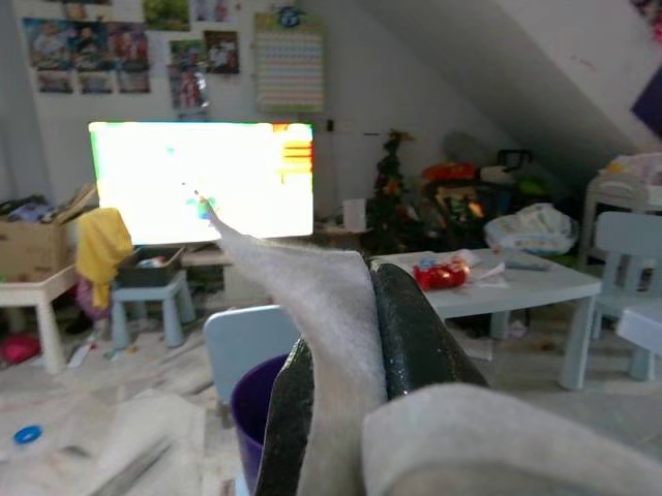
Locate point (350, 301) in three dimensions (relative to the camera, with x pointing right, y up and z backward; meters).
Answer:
(0.003, -0.010, -0.076)

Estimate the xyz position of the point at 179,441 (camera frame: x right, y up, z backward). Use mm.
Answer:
(-491, -624, -1319)

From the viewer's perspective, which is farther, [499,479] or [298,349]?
[298,349]

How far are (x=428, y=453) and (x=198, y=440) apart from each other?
1469 millimetres

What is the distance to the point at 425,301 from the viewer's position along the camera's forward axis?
78 mm

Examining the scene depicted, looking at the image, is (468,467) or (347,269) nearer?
(468,467)

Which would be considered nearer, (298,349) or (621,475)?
(621,475)

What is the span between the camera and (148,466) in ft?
4.022

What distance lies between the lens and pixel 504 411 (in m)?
0.061

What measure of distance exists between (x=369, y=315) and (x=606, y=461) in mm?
41

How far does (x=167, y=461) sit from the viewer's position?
1.247 meters

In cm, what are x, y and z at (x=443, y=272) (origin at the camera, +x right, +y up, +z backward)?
(34.7, -8.9, -135.0)

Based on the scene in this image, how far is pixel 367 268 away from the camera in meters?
0.092

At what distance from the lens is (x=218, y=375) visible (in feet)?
2.814

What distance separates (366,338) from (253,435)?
68.9 cm

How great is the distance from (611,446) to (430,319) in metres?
0.032

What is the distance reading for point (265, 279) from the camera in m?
0.082

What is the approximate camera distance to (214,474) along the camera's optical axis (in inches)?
47.08

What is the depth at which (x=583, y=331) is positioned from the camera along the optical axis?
1.516 meters
